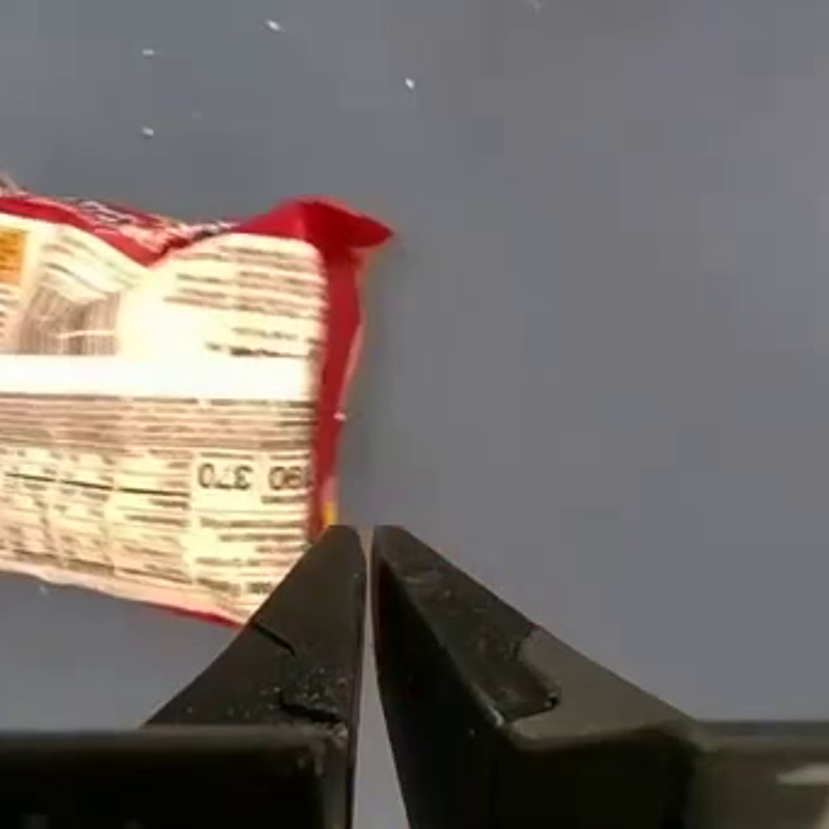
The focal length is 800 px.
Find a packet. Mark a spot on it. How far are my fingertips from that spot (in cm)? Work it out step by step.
Where the fingertips would meet: pixel (383, 570), depth ≈ 10.9 cm
Packet: pixel (127, 341), depth ≈ 17.5 cm
Ahead = object depth - fingertip depth = 17.5 - 10.9 = 6.6 cm
Right of the fingertips ≈ -5.0 cm
Down from the fingertips ≈ -3.9 cm
Total distance = sqrt(ahead^2 + right^2 + down^2) = sqrt(6.6^2 + (-5.0)^2 + (-3.9)^2) = 9.2 cm
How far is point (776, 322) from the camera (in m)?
0.182
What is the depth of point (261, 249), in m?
0.165
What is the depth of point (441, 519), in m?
0.202
